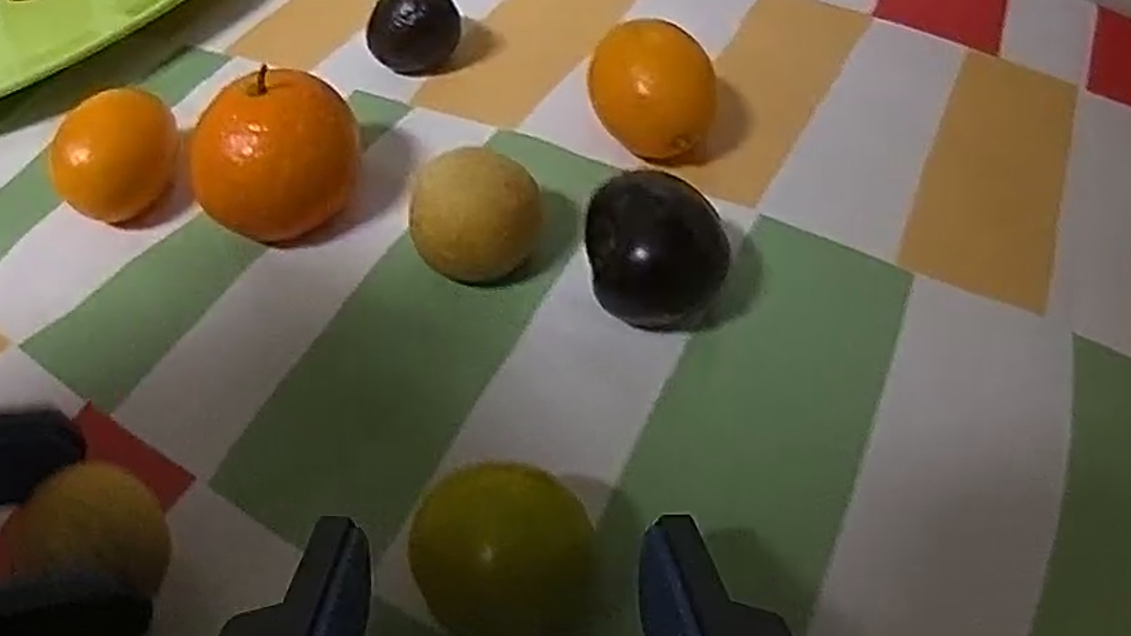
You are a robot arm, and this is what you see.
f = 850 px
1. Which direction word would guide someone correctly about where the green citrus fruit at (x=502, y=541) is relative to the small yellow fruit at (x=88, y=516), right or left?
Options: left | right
right
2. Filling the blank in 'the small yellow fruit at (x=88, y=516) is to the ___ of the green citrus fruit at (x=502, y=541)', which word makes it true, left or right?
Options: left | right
left
